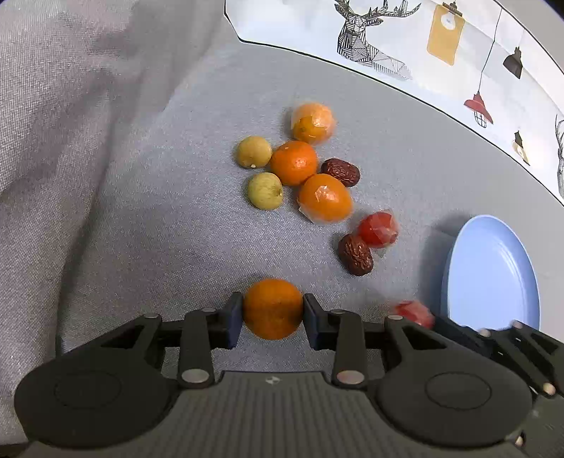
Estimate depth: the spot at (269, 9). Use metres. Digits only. 0.305
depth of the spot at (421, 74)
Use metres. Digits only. 0.331
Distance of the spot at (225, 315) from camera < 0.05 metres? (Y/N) N
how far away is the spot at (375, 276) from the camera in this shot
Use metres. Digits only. 0.199
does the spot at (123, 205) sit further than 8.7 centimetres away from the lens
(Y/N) Y
